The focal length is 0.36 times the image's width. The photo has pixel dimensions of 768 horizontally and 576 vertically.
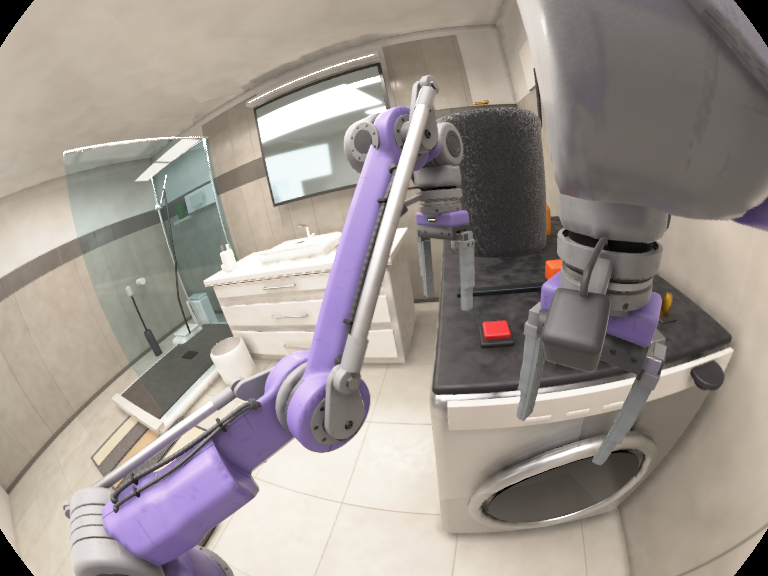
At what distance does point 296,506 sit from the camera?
3.290 ft

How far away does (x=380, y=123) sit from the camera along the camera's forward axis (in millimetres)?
257

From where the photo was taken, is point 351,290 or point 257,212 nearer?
point 351,290

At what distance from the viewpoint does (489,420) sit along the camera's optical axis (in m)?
0.413

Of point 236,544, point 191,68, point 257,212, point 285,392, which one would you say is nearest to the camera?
point 285,392

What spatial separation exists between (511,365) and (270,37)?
2543 millimetres

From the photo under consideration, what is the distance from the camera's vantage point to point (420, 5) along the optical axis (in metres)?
1.262

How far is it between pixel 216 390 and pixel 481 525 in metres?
2.204

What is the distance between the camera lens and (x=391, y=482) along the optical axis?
110.0cm

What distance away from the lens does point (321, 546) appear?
31.40 inches

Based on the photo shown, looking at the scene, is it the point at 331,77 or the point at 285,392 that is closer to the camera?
the point at 285,392

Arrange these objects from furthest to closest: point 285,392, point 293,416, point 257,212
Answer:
1. point 257,212
2. point 285,392
3. point 293,416

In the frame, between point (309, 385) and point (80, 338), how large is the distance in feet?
12.937

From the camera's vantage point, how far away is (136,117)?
5.036 ft

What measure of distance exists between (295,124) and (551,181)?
2.245m

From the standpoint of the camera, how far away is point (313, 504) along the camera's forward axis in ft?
3.329

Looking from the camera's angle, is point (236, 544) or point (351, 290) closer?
point (351, 290)

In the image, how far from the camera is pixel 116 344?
2301 millimetres

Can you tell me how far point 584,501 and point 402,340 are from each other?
1523 mm

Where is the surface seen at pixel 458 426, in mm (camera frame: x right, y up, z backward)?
(133, -248, -434)

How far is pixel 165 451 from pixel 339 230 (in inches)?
99.32

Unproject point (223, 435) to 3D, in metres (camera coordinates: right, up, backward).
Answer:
(-0.163, -0.150, -0.216)

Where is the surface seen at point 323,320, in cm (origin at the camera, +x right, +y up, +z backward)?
(-5.8, -3.1, -25.8)
